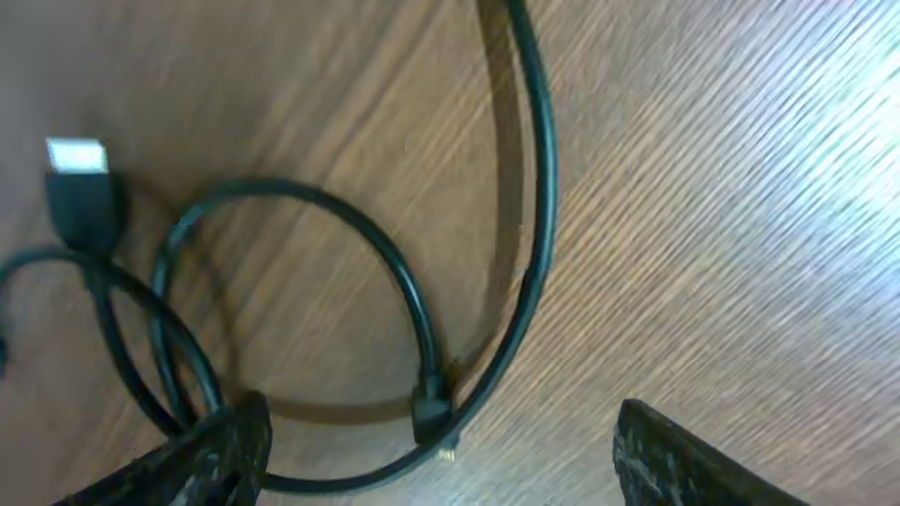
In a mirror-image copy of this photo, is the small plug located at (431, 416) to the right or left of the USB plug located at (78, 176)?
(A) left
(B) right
(A) left
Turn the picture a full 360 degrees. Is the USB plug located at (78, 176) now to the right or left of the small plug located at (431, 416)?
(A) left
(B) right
(A) left
